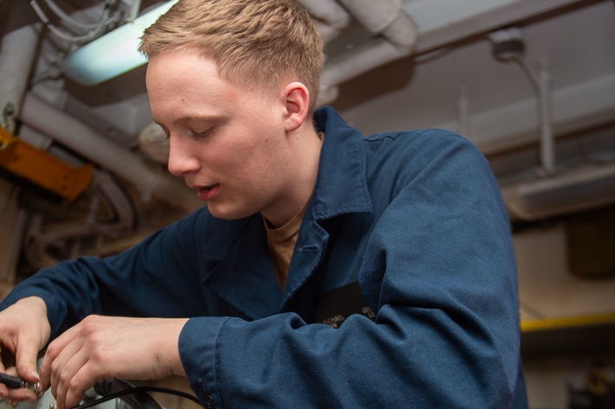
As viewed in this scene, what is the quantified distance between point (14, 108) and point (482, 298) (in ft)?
8.15

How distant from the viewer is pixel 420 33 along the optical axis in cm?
294

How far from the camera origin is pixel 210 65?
1.07 meters

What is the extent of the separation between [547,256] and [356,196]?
3.34m

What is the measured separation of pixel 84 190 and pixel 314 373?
349 centimetres

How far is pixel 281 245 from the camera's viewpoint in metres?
1.34

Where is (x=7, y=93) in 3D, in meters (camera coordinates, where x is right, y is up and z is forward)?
(-1.24, 0.46, 2.71)

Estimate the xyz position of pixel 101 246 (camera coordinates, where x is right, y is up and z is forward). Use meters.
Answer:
(-1.37, -0.28, 4.31)

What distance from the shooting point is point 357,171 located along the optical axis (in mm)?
1190

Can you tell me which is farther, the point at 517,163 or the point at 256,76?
the point at 517,163

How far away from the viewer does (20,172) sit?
11.0 feet

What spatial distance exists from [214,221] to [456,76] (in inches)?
96.6

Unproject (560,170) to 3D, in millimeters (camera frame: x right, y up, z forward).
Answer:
(1454, 193, 3754)

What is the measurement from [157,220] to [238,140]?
3.25 metres

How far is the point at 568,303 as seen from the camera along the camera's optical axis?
3.95m

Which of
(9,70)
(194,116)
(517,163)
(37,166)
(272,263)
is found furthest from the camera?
(517,163)

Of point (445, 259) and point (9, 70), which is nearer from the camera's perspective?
point (445, 259)

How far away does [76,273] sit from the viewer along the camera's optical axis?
1461 millimetres

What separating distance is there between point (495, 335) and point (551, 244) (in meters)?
3.63

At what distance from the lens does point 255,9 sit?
1.15 m

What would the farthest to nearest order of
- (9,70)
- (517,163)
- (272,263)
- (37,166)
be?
1. (517,163)
2. (37,166)
3. (9,70)
4. (272,263)

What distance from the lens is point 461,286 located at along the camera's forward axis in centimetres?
81
